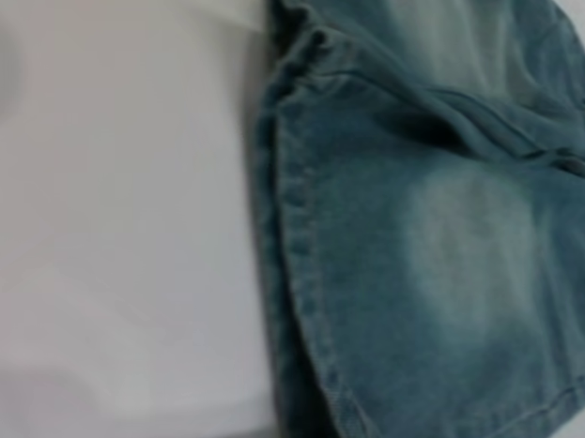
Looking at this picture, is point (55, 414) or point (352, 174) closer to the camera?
point (55, 414)

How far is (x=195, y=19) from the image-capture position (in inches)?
6.66

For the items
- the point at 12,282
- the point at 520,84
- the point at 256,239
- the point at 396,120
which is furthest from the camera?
the point at 520,84

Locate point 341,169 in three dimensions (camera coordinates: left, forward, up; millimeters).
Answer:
(-17, 204, 18)

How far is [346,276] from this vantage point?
19.4 cm

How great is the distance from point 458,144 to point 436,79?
0.133 ft

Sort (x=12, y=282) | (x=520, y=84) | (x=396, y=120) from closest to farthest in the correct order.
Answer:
(x=12, y=282) < (x=396, y=120) < (x=520, y=84)

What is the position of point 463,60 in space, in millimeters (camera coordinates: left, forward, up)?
(-93, 314, 86)

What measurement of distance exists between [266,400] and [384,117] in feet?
0.40

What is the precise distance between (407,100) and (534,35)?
0.27 metres

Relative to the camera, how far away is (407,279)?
225mm

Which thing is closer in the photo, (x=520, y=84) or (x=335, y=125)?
(x=335, y=125)

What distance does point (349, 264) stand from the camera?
0.645ft

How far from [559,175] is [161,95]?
1.050ft

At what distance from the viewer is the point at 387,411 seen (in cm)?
19.8

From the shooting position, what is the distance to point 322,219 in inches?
7.42

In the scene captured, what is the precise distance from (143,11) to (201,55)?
2.0cm

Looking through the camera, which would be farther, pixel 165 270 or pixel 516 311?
pixel 516 311

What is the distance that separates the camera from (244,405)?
0.15m

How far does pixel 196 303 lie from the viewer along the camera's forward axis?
14.7 centimetres

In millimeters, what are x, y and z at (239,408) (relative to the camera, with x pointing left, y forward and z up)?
(14, 151, -50)

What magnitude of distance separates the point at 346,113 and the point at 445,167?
0.08 metres

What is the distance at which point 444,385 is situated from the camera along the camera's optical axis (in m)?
0.23
